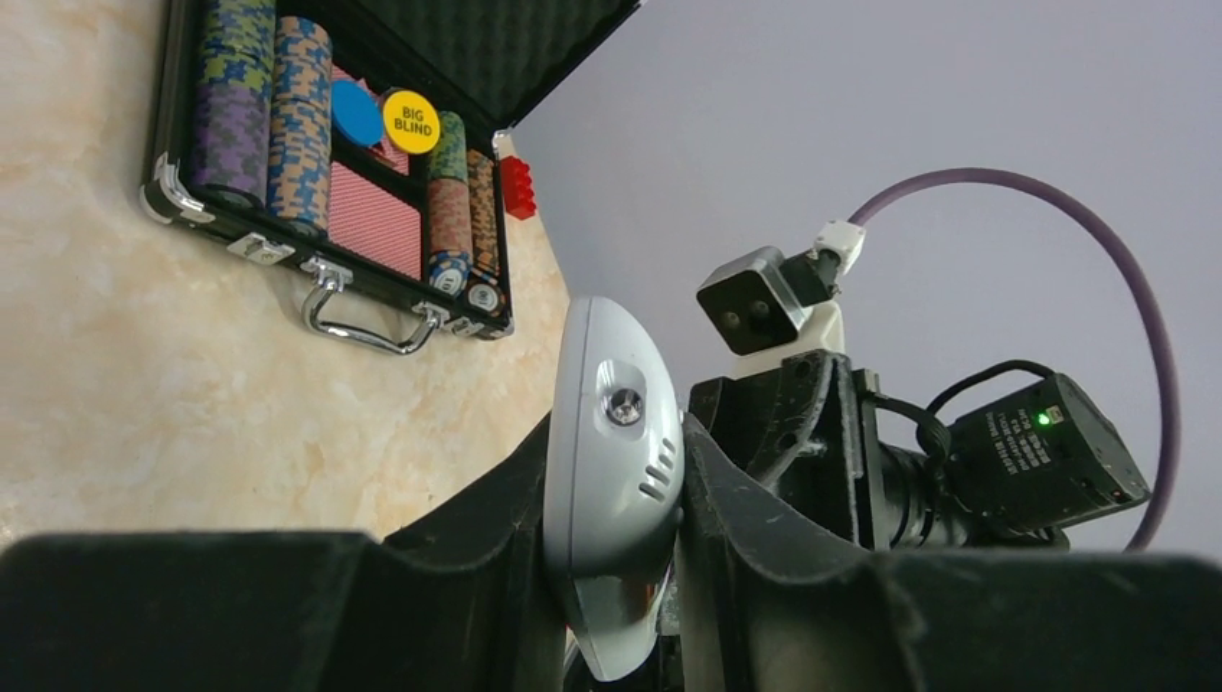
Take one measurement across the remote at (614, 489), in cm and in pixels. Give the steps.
Real size: about 2.1 cm
Edge pixels: (547, 483), (677, 496)
Apparent size = sqrt((677 - 547)^2 + (496 - 483)^2) = 131 px
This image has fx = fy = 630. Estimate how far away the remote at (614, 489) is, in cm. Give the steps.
Depth = focal length * real size / apparent size = 630 * 2.1 / 131 = 10.1 cm
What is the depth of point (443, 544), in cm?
7.2
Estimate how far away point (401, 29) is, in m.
0.512
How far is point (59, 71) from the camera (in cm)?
31.3
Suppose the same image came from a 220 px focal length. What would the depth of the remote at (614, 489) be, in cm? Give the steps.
Depth = focal length * real size / apparent size = 220 * 2.1 / 131 = 3.5 cm
